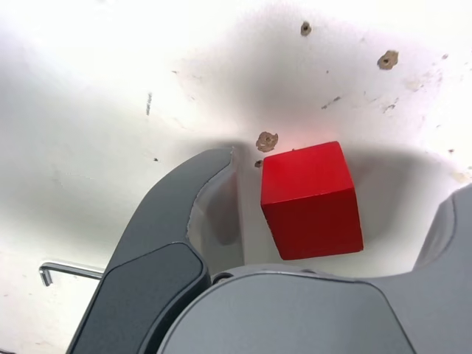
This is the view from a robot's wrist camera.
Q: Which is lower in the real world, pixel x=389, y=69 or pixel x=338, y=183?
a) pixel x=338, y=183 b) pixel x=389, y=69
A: b
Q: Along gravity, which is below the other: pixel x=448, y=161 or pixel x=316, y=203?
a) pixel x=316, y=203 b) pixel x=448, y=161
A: b
